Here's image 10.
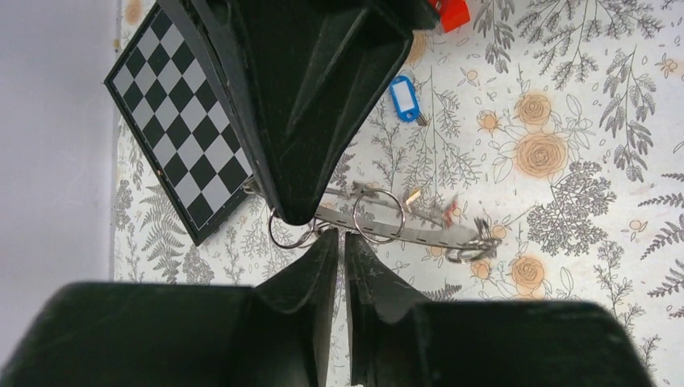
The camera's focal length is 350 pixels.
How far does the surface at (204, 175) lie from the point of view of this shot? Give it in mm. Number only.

445

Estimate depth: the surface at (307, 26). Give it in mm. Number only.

103

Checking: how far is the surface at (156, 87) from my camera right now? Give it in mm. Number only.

485

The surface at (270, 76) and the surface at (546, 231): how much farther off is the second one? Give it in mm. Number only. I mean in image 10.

206

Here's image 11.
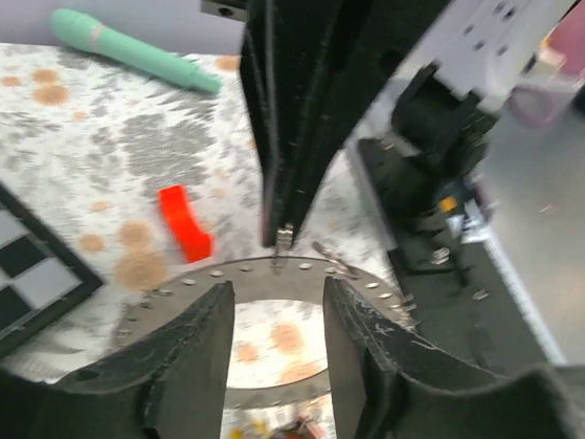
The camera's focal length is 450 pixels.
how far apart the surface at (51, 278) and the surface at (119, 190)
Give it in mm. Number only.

127

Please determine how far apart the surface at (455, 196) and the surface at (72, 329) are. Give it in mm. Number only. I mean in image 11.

426

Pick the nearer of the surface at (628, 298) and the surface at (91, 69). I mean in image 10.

surface at (628, 298)

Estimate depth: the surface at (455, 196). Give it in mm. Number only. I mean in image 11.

534

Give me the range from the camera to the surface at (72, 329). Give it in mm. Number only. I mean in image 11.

347

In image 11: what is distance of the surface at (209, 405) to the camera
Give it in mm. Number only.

101

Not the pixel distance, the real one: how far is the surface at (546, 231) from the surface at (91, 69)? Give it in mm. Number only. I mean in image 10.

667

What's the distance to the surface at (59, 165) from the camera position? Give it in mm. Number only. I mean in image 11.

457

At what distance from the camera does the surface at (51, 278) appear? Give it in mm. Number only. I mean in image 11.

350

